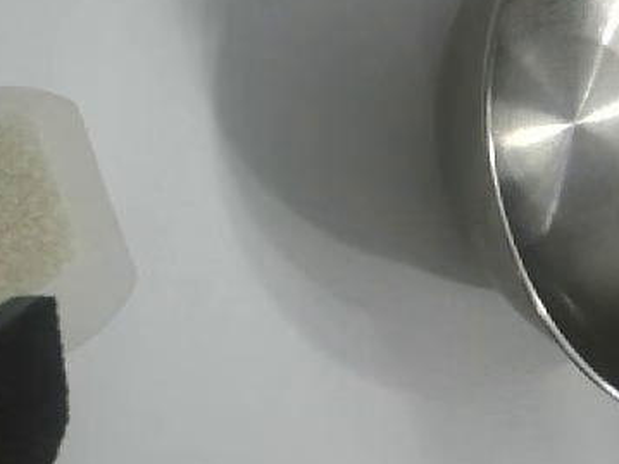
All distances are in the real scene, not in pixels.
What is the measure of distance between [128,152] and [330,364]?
0.365 feet

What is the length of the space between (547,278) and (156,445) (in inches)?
6.20

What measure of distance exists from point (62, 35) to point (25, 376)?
0.213 meters

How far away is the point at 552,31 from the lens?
344 mm

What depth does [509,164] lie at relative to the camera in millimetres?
353

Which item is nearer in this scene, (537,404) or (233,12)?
(233,12)

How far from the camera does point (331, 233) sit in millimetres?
344

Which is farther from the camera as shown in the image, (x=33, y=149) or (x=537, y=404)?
(x=537, y=404)

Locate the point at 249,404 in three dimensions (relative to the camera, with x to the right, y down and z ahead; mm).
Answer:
(-22, 63, 339)

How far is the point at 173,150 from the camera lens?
32.1 cm

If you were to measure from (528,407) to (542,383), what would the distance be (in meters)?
0.012

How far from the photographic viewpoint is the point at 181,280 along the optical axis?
0.326 metres

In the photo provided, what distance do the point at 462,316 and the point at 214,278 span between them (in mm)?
106

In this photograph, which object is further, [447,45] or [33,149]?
[447,45]

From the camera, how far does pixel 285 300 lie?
340 mm

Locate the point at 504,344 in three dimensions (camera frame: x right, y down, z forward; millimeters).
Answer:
(82, 47, 377)

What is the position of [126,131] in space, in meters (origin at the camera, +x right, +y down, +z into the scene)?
(-0.063, -0.035, 0.315)

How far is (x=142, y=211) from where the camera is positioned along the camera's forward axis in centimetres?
31.9

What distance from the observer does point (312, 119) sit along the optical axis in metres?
0.339

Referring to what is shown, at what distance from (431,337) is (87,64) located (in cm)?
17.0

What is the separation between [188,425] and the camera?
1.088 feet
